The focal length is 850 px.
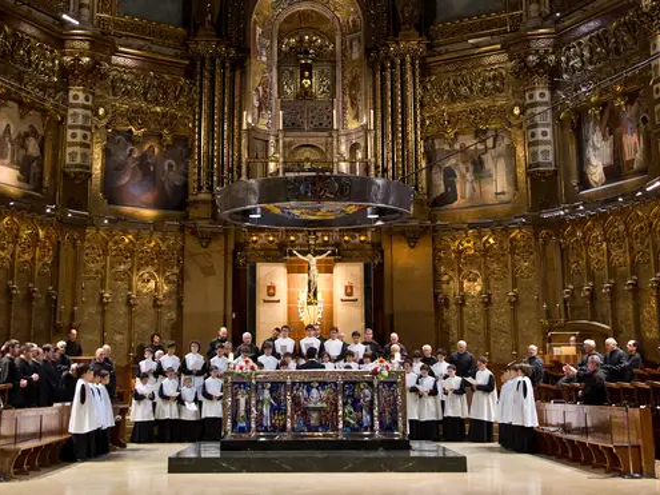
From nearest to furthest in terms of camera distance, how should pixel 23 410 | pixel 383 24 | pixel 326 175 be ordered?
pixel 23 410
pixel 326 175
pixel 383 24

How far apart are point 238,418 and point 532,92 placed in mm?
12800

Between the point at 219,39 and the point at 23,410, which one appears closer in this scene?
the point at 23,410

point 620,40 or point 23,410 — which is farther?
point 620,40

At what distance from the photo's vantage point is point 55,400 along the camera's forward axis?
14.7 meters

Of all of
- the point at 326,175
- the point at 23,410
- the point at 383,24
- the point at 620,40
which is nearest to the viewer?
the point at 23,410

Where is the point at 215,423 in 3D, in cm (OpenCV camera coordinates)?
(-229, 351, 1687)

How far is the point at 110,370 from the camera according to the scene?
49.8 ft

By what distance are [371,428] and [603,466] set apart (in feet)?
11.4

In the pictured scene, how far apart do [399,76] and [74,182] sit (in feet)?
30.3

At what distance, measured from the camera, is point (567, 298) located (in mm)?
21095

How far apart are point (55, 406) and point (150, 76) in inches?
494

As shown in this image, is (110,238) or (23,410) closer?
(23,410)

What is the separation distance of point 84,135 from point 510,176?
1120 cm

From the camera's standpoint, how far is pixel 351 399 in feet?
44.4

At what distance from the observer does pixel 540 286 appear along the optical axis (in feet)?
70.7

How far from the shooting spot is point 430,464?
11.9 meters

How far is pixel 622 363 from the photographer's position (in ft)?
45.3

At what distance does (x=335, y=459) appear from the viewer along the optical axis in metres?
12.0

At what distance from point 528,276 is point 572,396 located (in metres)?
7.42

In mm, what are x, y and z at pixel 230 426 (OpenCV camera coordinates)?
(-1566, 2798, 13242)

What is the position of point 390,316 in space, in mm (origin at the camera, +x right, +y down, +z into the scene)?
(1592, 1843, 22633)

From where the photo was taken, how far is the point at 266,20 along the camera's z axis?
2461 cm
